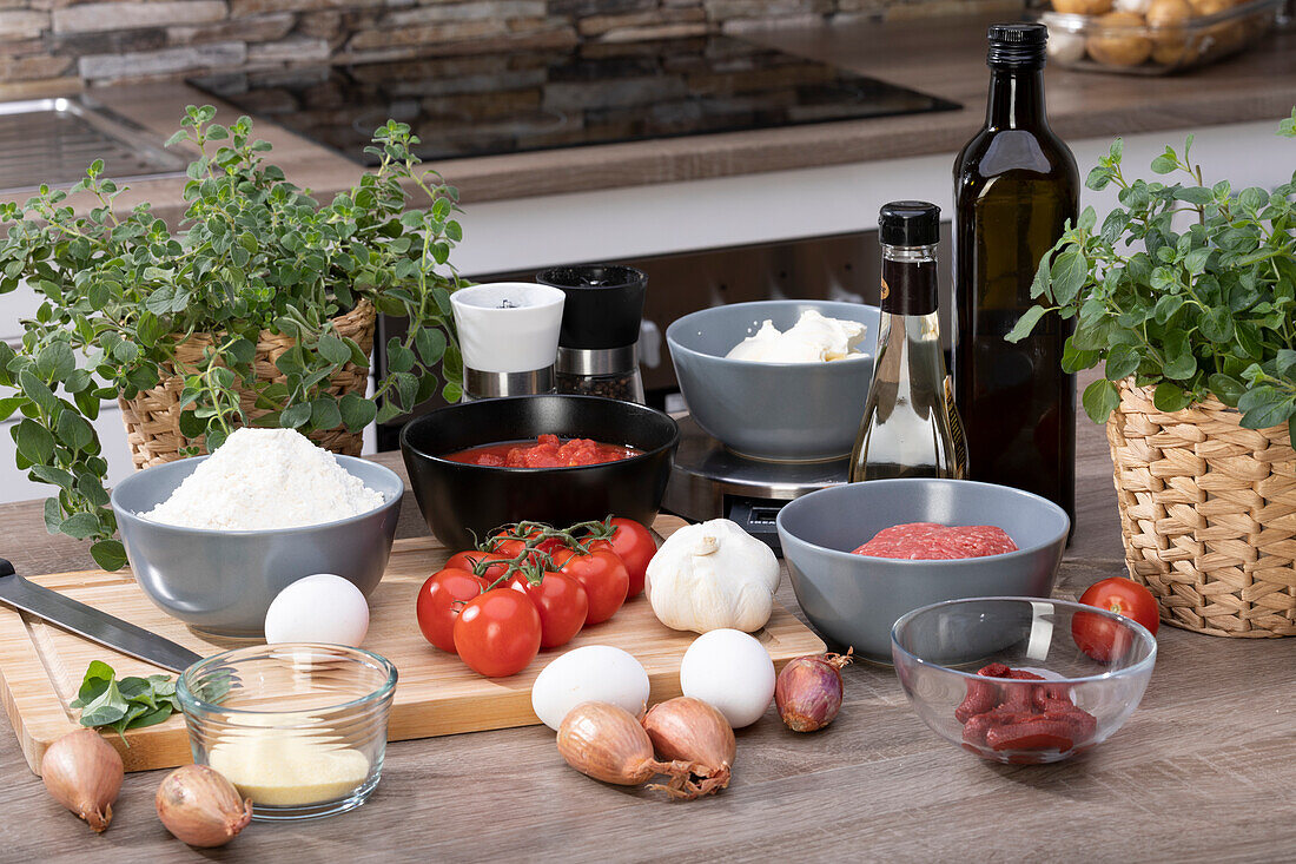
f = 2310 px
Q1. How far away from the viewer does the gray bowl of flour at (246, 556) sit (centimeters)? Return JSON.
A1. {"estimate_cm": 121.2}

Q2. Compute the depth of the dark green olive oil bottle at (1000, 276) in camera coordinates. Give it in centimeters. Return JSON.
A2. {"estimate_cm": 131.4}

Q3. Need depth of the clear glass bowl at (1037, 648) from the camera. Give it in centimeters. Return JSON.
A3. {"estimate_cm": 117.4}

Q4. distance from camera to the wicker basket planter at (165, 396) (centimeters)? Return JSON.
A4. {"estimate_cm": 137.8}

